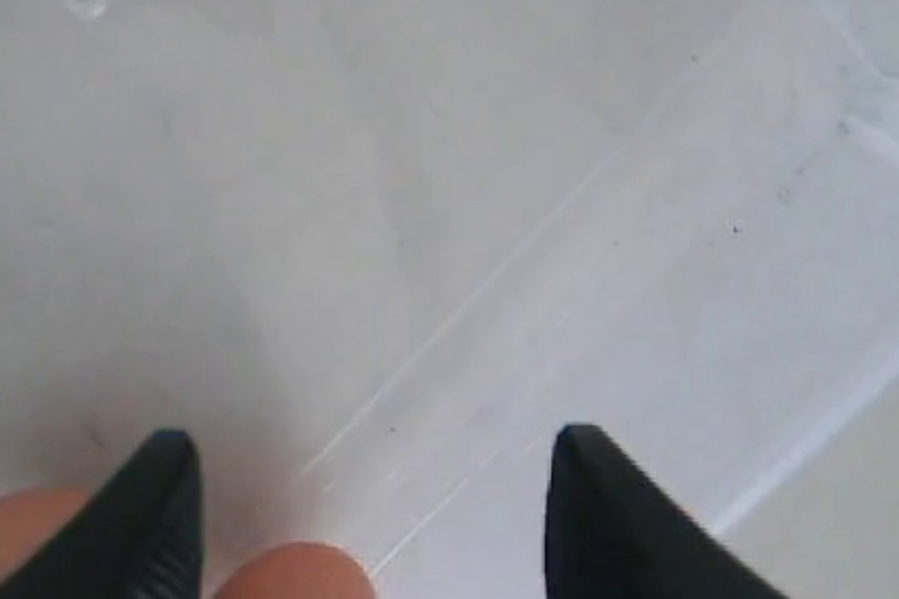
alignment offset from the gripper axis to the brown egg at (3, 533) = left: 7.2 cm; down: 5.2 cm
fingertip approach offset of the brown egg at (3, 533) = 6.5 cm
